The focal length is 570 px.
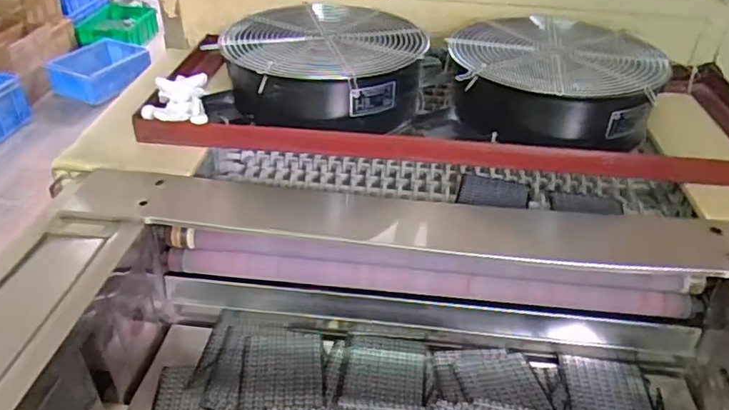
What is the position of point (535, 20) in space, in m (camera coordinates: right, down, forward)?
(0.272, -0.294, 0.917)

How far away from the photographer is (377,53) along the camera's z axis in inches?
34.03

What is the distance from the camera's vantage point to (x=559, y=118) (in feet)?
2.704

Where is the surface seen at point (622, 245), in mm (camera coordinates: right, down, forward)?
(378, 59, 834)

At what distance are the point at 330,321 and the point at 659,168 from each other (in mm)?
550

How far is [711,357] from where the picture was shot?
68.7 centimetres

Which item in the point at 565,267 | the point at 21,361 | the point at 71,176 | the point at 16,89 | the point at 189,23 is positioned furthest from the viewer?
the point at 16,89

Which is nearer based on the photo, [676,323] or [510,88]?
[676,323]

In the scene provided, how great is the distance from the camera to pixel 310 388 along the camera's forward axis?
0.692m

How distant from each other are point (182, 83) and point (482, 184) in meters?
0.484

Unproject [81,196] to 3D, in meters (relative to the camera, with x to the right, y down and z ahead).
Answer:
(-0.373, -0.011, 0.751)

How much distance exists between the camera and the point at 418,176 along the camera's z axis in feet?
2.946

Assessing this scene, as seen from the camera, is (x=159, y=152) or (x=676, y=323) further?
(x=159, y=152)

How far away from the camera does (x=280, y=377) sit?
707 millimetres

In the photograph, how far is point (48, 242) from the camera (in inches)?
26.28

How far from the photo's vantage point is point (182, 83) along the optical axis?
2.858ft

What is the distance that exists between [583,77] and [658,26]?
1.040ft

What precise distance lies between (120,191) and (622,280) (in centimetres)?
65.9

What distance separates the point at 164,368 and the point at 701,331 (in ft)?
2.227

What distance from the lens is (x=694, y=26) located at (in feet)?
3.293

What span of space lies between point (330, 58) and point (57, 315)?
494 millimetres

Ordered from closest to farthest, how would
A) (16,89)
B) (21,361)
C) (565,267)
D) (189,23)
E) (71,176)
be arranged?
1. (21,361)
2. (565,267)
3. (71,176)
4. (189,23)
5. (16,89)
